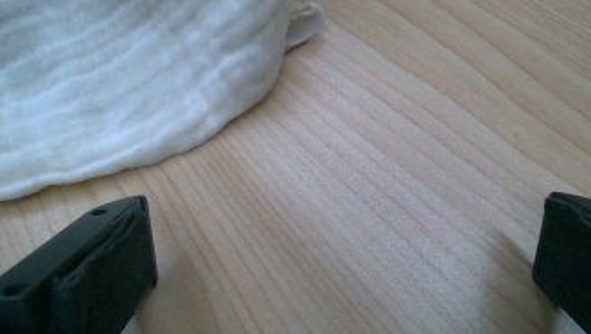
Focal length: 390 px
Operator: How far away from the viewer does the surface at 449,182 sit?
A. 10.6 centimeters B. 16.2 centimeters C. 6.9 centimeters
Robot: A
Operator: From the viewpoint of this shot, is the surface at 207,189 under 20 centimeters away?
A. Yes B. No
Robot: A
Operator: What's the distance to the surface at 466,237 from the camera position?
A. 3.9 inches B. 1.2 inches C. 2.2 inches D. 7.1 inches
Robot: A
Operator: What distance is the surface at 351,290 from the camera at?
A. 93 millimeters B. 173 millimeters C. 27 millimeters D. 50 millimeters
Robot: A
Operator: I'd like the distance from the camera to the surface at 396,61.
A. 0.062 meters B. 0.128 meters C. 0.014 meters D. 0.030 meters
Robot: B
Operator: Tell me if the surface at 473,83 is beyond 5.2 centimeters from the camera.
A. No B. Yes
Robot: B
